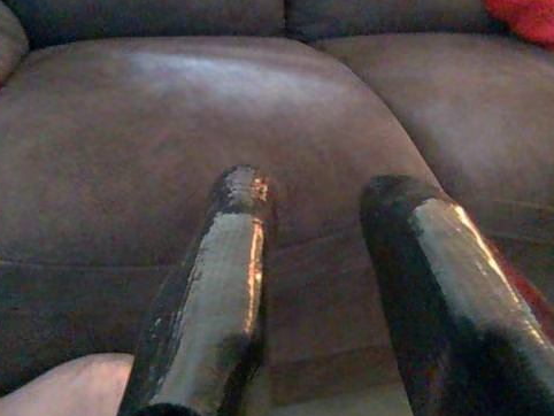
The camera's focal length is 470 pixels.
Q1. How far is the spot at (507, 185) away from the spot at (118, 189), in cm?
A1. Around 39.6 centimetres.

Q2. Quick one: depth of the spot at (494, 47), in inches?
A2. Depth: 30.2 inches.

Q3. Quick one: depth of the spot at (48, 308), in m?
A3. 0.371 metres, roughly.

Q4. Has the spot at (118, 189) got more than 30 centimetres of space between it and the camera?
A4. Yes

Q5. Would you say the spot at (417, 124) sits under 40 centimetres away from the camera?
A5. No

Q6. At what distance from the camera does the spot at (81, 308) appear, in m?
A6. That's 0.379 metres.

